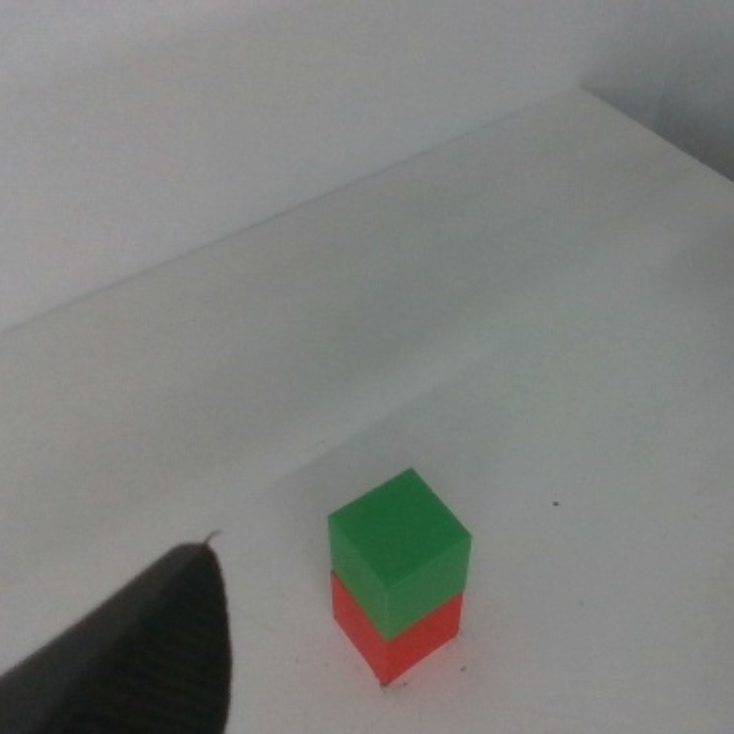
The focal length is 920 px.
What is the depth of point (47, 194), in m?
0.615
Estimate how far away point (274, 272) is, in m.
0.710
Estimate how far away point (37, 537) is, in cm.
54.7
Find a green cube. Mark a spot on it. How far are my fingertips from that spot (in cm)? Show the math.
Where the fingertips would meet: at (516, 593), depth ≈ 11.9 cm
Green cube: at (402, 541), depth ≈ 43.3 cm
Forward = object depth - fingertip depth = 43.3 - 11.9 = 31.4 cm
Right of the fingertips ≈ -4.3 cm
Down from the fingertips ≈ 5.1 cm
Straight-line distance = √(forward² + right² + down²) = √(31.4² + (-4.3)² + 5.1²) = 32.1 cm
